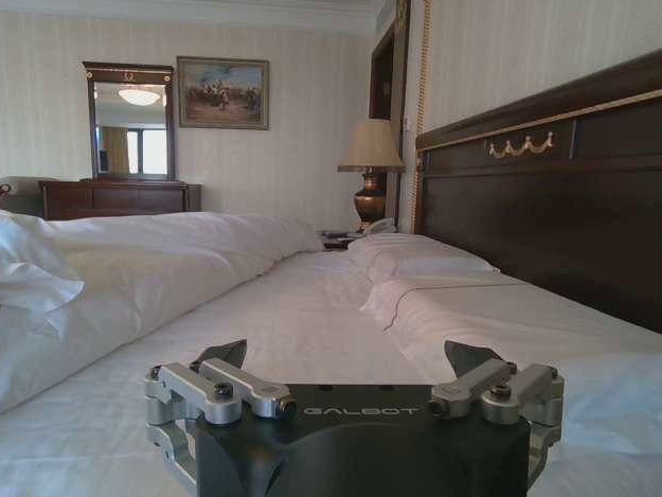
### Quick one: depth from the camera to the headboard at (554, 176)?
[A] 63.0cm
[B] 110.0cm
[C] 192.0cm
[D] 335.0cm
B

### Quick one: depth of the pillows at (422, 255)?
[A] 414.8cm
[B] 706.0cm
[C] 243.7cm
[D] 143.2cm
D

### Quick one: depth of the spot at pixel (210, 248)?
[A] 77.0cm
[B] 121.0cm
B

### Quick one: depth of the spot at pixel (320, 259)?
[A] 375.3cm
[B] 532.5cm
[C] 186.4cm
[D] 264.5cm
C

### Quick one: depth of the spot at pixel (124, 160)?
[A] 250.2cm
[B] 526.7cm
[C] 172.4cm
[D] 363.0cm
D

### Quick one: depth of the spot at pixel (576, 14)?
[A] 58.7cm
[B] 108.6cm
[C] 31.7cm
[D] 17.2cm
B

